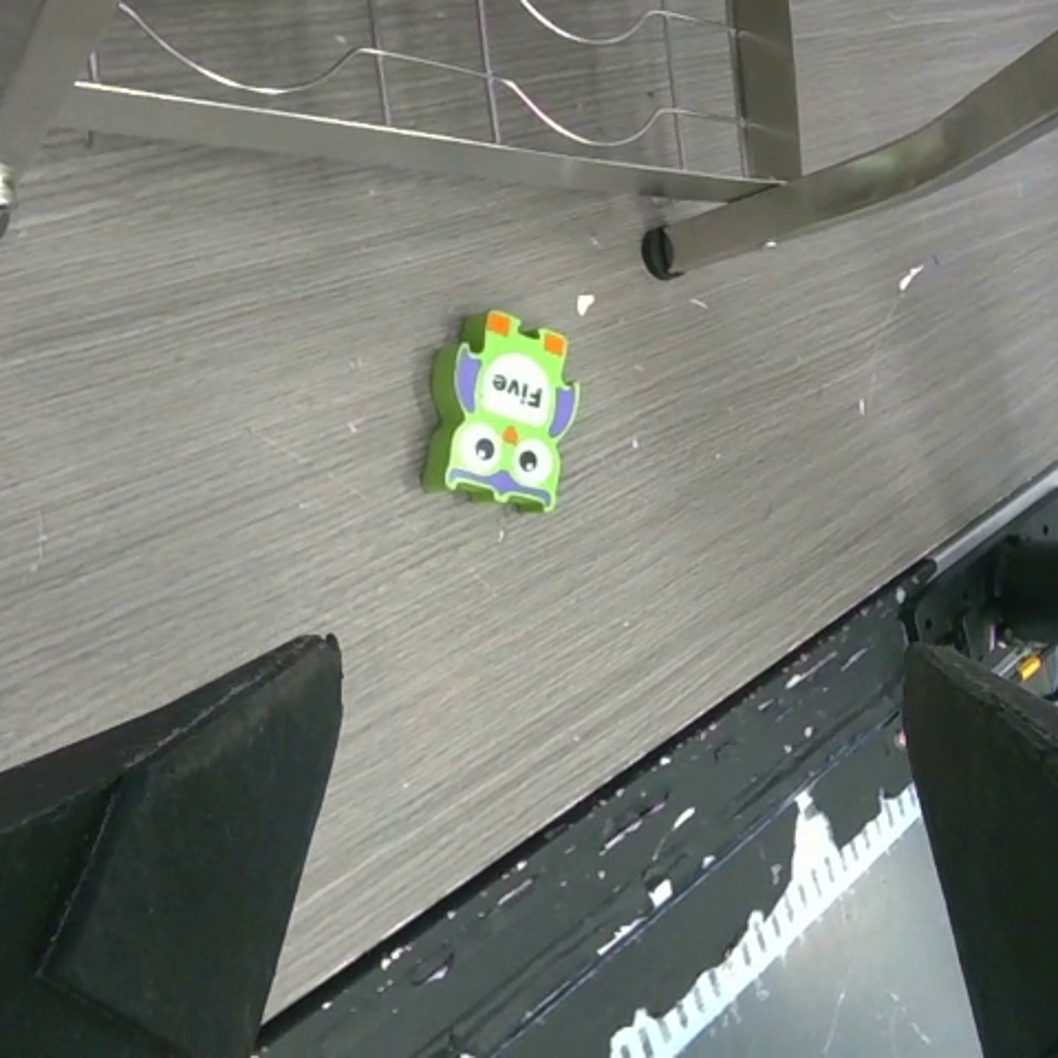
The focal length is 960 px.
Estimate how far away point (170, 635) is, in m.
0.30
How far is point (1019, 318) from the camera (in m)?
0.62
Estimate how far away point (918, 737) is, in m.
0.14
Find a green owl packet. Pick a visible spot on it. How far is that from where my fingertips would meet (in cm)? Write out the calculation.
Where the fingertips would meet: pixel (618, 649), depth ≈ 14.9 cm
Green owl packet: pixel (501, 391), depth ≈ 35.3 cm
Forward = object depth - fingertip depth = 35.3 - 14.9 = 20.4 cm
Right of the fingertips ≈ -4.7 cm
Down from the fingertips ≈ -7.1 cm
Straight-line distance = √(forward² + right² + down²) = √(20.4² + (-4.7)² + (-7.1)²) = 22.1 cm
